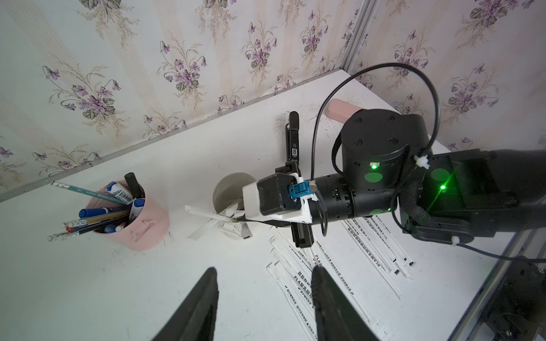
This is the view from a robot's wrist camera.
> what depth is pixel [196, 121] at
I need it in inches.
~24.3in
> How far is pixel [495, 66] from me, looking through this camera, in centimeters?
~51.1cm
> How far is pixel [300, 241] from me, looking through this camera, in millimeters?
~250mm
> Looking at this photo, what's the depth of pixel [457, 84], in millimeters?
~587mm
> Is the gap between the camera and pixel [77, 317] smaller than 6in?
No
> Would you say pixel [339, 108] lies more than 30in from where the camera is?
No
